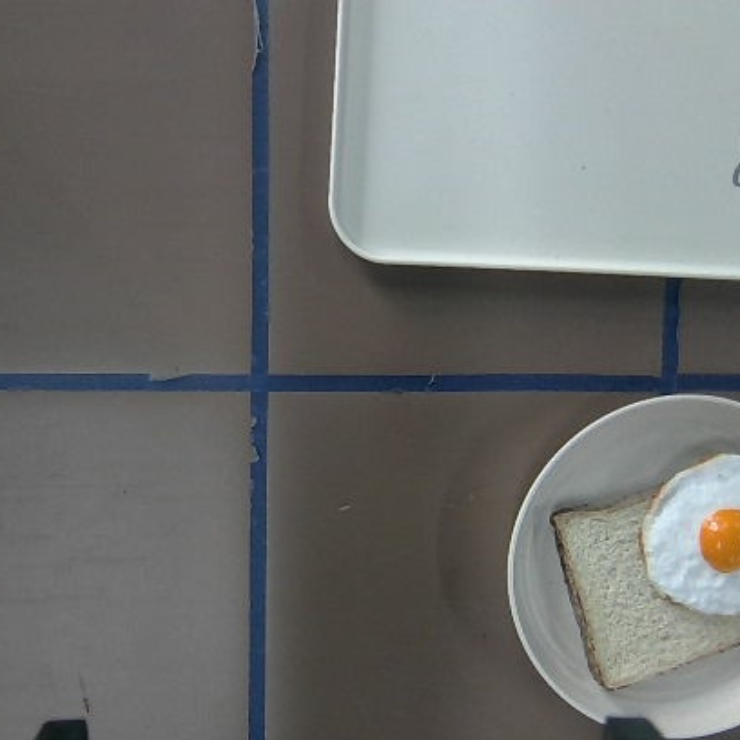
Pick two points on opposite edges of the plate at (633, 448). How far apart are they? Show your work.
Real size ≈ 19.8 cm
Edges: (678, 396), (678, 737)
Size in the image = 737 − 396 = 341 px
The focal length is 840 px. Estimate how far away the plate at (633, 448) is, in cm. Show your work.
Depth = focal length × real size / size in the image = 840 × 19.8 / 341 = 48.8 cm
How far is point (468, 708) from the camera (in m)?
0.510
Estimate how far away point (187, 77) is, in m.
0.474
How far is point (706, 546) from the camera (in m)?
0.472
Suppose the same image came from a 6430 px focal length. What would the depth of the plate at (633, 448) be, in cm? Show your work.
Depth = focal length × real size / size in the image = 6430 × 19.8 / 341 = 373.4 cm
